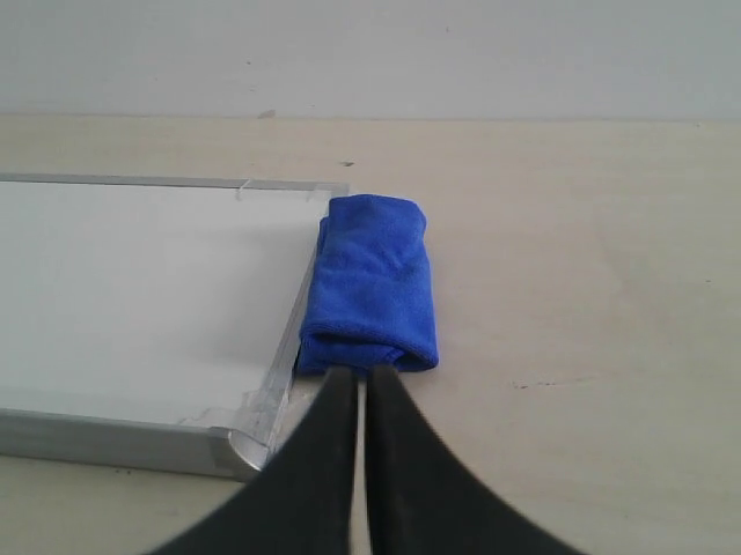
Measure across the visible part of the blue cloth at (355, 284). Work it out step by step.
Physical span: about 8.2 cm
Edge pixels: (310, 284), (431, 284)
Apparent span = 431 - 310 = 121 px
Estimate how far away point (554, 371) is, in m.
0.347
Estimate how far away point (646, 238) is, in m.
0.455
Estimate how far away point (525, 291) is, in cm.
40.8
